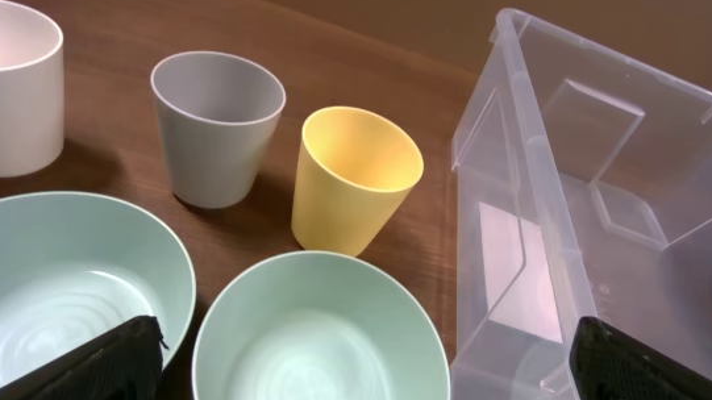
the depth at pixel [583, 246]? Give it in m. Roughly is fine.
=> 0.39 m
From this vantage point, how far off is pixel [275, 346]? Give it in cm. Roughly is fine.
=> 24 cm
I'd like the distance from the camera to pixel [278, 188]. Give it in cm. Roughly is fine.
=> 33 cm
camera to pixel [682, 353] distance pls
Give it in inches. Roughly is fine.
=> 13 in
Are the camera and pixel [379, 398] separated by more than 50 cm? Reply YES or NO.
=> NO
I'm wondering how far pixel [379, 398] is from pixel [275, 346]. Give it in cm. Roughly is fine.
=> 6 cm
